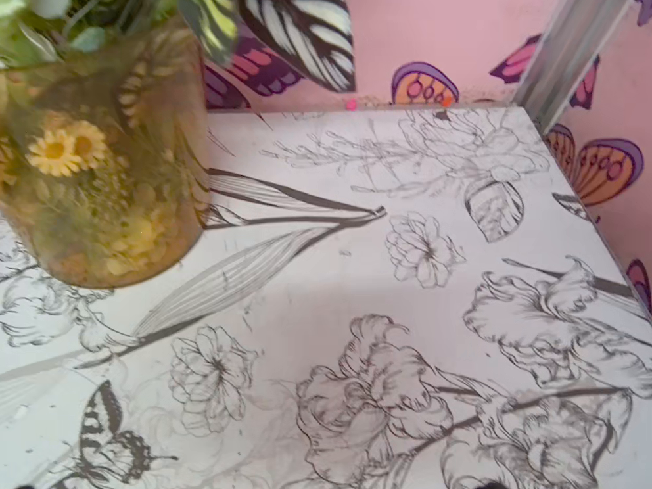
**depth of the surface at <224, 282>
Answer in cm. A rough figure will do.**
31 centimeters

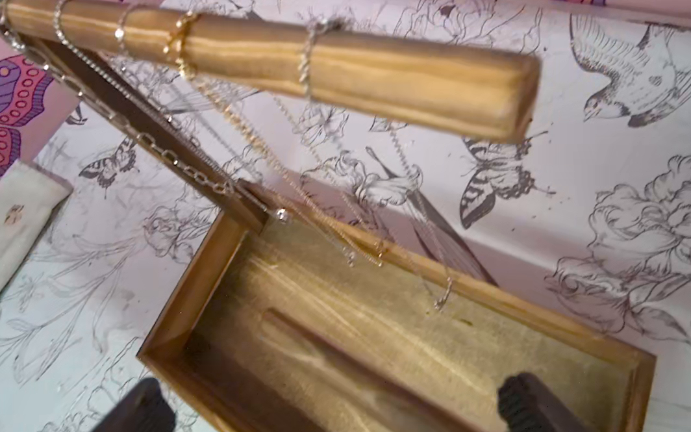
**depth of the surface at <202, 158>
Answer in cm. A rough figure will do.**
30 centimeters

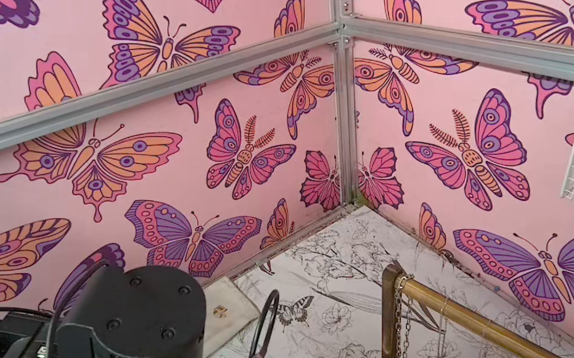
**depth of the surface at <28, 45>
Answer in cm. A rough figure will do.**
55 centimeters

